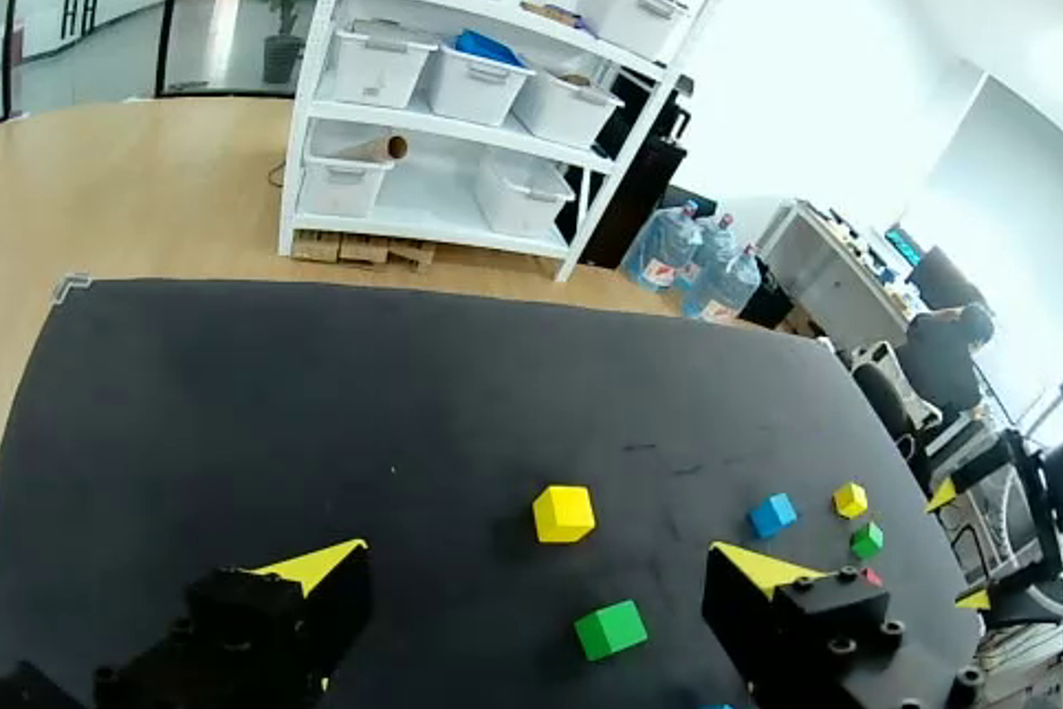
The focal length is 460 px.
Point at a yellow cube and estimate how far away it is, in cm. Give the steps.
Pixel: (562, 507)
Edge pixels: (535, 515), (593, 515)
Size in the image = 593 - 535 = 58 px
Physical size ~ 3.9 cm
Distance from the camera = focal length * physical size / size in the image = 460 * 3.9 / 58 = 30.9 cm
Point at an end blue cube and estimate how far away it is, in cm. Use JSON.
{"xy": [771, 514], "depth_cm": 38.4}
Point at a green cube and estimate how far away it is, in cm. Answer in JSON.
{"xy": [615, 628], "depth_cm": 25.4}
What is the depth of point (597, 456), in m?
0.38
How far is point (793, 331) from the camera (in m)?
2.85
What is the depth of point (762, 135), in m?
2.10
